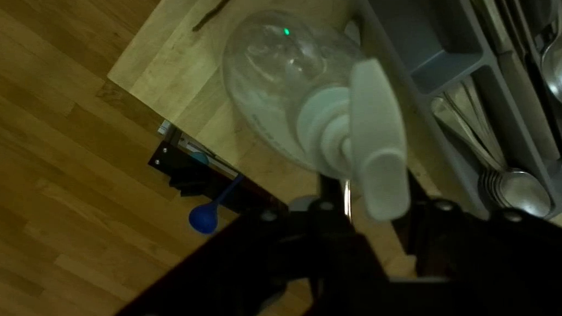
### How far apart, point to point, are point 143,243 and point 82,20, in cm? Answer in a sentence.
The vector from point 143,243 to point 82,20 has a length of 79.4 cm.

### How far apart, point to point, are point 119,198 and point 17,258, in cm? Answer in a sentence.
The vector from point 119,198 to point 17,258 has a length of 45.6 cm.

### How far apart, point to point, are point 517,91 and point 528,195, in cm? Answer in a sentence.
The vector from point 517,91 to point 528,195 has a length of 10.5 cm.

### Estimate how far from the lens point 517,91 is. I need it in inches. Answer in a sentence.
Point 517,91 lies at roughly 14.1 in from the camera.

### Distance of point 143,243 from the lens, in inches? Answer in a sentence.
Point 143,243 has a depth from the camera of 59.2 in.

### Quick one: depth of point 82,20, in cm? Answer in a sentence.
From the viewpoint of this photo, point 82,20 is 116.6 cm away.

